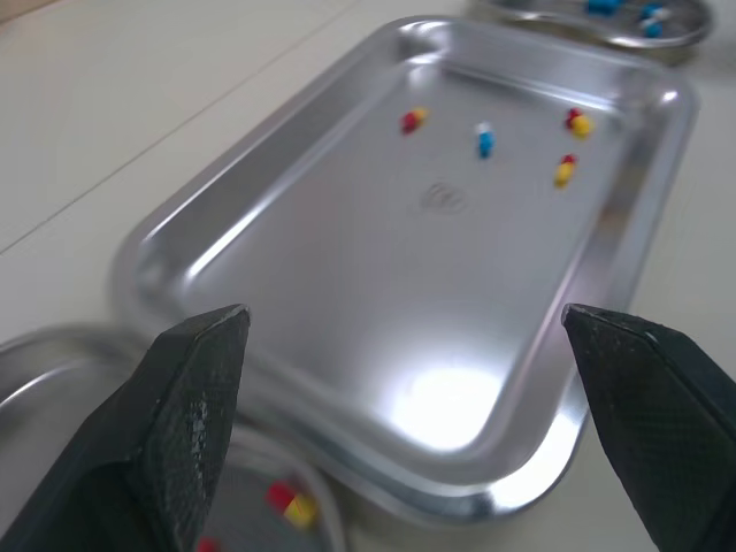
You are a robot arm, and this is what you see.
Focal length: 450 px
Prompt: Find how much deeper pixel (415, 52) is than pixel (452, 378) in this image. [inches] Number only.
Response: 6

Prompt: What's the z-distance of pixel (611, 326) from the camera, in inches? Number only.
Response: 3

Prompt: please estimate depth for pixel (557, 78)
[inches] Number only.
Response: 12

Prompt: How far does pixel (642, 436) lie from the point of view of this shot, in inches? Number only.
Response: 3

